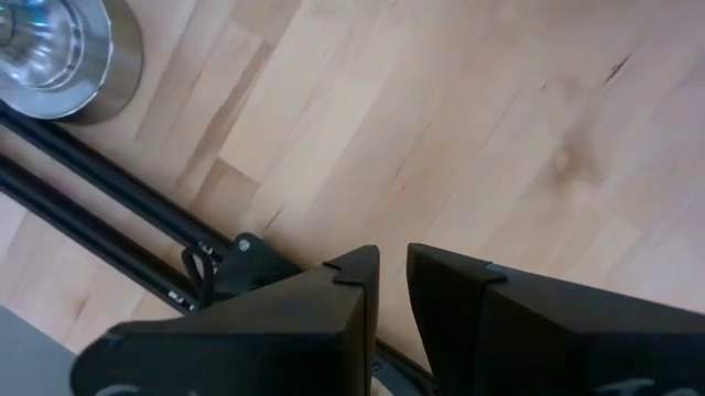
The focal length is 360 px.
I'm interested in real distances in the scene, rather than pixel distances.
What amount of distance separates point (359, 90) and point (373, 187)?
79 millimetres

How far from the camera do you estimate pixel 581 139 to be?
0.269m

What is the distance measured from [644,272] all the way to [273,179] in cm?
30.5

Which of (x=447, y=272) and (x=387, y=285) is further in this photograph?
(x=387, y=285)

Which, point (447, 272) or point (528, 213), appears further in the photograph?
point (528, 213)

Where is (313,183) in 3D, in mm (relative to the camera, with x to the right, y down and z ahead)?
(-35, -15, 298)

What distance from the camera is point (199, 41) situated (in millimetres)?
299

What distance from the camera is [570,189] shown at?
27.4cm

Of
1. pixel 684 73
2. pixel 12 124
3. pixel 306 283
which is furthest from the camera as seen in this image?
pixel 12 124

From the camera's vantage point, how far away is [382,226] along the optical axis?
0.963 ft

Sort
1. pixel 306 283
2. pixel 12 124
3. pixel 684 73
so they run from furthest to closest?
1. pixel 12 124
2. pixel 684 73
3. pixel 306 283

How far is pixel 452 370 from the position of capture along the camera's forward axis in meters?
0.075

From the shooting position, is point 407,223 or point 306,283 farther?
point 407,223

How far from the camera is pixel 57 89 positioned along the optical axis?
0.280 meters

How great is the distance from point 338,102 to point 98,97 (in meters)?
0.198

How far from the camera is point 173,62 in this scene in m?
0.303

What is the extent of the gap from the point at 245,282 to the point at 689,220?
34.3 cm

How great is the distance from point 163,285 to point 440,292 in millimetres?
276

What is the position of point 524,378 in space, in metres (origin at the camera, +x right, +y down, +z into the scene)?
(0.025, 0.026, 0.051)

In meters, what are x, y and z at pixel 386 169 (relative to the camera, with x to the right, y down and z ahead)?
(0.025, -0.025, 0.289)

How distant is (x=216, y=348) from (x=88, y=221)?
342mm

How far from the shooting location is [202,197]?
12.23 inches

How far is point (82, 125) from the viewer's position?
0.317 m
